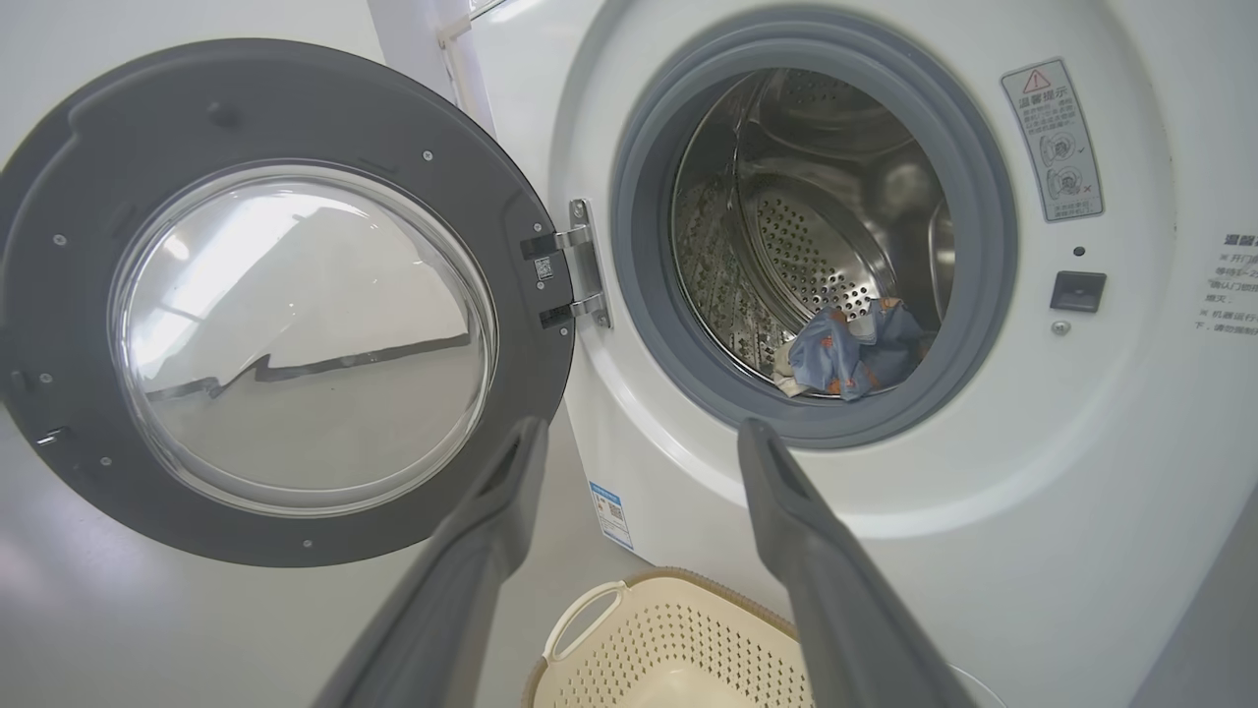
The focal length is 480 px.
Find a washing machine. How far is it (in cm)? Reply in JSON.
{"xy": [325, 281], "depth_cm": 38.0}
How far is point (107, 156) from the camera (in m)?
0.30
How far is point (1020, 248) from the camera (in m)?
0.26
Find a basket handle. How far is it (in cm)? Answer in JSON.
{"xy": [617, 586], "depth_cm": 49.4}
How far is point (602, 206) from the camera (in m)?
0.47
